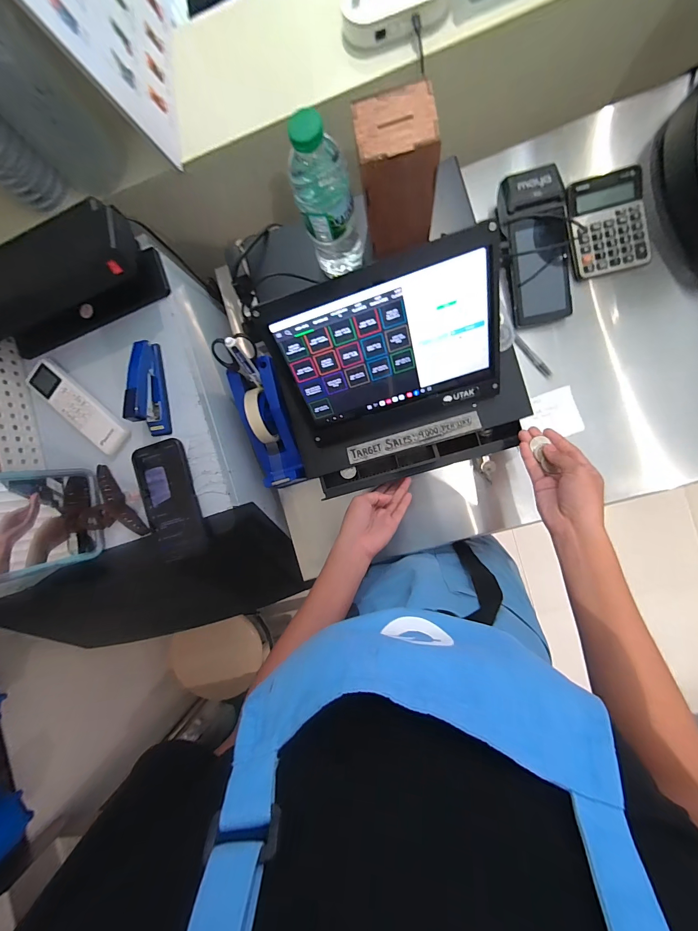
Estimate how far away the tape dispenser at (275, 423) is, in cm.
53.4
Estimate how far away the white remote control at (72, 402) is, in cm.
51.6
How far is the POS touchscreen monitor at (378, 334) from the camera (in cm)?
43.0
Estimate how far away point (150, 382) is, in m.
0.467
